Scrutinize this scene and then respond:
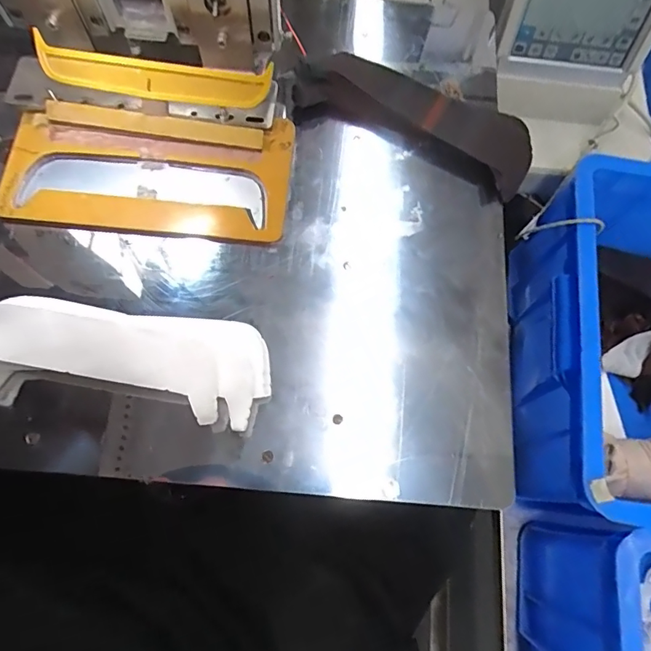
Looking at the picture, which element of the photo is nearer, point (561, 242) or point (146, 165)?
point (146, 165)

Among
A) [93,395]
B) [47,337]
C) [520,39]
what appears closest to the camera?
[47,337]

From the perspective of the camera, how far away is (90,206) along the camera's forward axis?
0.383 metres

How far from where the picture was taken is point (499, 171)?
0.391 metres

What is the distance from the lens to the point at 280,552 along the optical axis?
1.412 ft

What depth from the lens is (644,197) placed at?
0.530 meters

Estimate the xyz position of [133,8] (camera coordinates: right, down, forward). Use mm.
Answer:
(-159, -263, 404)

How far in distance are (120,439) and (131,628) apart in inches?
5.15

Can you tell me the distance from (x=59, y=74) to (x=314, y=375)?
1.026 ft

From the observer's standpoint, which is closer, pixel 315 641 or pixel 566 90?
pixel 315 641

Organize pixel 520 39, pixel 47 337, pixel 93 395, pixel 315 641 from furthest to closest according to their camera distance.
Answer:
pixel 520 39, pixel 315 641, pixel 93 395, pixel 47 337

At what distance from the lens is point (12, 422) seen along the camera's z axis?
1.191ft

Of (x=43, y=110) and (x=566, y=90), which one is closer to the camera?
(x=43, y=110)

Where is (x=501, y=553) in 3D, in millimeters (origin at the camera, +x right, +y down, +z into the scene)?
(208, 270, 576)

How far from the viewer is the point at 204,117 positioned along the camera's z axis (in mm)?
404

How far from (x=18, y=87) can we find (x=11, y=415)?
0.866 ft

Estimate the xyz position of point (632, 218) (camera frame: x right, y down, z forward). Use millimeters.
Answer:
(357, -125, 565)

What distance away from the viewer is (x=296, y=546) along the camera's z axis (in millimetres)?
435

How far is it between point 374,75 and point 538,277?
0.327 meters

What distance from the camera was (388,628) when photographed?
0.446 metres

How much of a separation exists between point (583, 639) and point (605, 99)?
0.556m

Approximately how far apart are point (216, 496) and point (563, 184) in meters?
0.491

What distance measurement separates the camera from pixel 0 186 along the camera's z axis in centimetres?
38.1
